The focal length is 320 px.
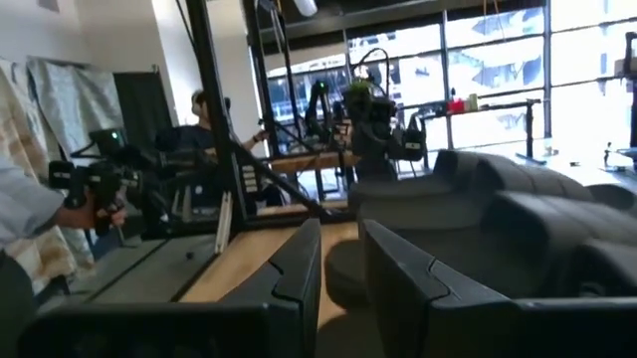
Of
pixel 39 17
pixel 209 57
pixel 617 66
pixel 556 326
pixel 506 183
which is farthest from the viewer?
pixel 617 66

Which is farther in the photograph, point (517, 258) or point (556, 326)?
point (517, 258)

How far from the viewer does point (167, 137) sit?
8.542 ft

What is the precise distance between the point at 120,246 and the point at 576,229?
157.87 inches

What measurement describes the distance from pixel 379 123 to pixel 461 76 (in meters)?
4.52

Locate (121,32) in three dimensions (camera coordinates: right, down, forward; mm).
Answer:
(-2198, -1632, 3623)

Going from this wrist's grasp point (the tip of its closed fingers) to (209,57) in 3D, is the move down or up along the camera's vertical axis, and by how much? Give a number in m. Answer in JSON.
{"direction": "up", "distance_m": 0.301}

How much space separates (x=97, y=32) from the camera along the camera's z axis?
364.6 cm

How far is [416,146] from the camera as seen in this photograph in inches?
24.74

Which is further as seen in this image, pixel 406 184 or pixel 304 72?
pixel 304 72

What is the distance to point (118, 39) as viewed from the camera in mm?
3639

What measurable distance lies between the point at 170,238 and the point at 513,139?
191.50 inches

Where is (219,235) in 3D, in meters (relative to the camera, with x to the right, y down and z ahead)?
(-0.234, 0.138, 0.777)

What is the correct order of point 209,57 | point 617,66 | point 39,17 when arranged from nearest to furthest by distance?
point 209,57 < point 39,17 < point 617,66

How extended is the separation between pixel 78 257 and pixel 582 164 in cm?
551.5

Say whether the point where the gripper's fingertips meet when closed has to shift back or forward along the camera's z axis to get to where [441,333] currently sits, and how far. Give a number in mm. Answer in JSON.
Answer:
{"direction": "back", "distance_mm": 51}

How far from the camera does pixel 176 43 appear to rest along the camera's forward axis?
3.81 metres

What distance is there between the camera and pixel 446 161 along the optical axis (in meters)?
0.39

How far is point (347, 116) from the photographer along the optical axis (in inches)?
25.54

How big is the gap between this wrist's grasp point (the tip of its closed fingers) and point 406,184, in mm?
303

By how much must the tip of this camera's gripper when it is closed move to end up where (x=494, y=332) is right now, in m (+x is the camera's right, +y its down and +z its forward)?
(0.014, 0.003, -0.065)

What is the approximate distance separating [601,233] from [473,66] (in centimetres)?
502.0

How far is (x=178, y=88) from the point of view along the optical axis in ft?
12.25

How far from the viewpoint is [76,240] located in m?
2.71

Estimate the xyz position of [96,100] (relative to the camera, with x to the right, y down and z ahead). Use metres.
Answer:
(-2.134, -0.737, 3.108)

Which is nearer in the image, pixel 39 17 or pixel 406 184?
pixel 406 184

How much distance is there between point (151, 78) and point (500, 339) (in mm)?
4096
